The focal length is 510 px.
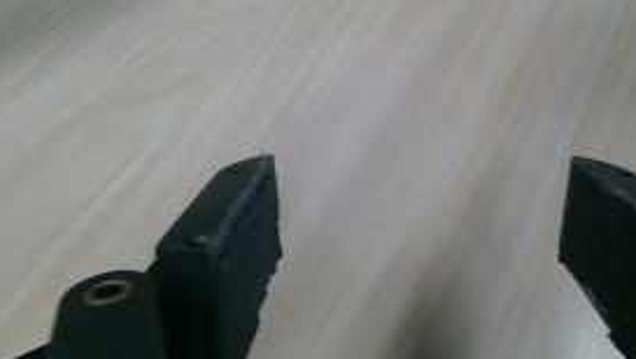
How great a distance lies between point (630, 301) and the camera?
0.077m

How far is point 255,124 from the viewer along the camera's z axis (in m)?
0.173

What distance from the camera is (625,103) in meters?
0.162

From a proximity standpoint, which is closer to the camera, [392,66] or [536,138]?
[536,138]

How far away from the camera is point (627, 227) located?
77mm

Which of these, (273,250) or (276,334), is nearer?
(273,250)

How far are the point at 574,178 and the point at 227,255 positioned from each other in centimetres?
6.8

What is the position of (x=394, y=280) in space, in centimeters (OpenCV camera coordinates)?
(2.2, 2.8, 14.2)

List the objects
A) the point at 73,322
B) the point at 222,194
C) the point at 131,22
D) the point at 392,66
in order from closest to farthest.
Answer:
the point at 73,322 < the point at 222,194 < the point at 392,66 < the point at 131,22

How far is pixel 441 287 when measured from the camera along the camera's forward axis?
0.139 m

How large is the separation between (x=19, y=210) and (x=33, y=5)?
0.093 metres

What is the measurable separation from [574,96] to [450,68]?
0.145 ft

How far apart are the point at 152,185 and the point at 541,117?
5.06 inches

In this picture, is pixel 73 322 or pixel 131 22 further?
pixel 131 22

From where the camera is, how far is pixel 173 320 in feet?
0.241

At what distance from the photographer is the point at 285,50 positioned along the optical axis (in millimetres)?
188

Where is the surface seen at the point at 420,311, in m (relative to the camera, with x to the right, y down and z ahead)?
(0.028, 0.036, 0.137)

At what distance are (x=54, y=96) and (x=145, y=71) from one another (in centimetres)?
3.1

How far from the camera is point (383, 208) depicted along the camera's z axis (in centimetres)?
15.3

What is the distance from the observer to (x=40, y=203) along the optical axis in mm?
166

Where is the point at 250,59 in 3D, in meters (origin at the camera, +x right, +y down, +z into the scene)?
(-0.024, -0.044, 0.187)

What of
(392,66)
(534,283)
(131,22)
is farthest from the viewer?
(131,22)

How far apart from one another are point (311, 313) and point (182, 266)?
0.075 meters
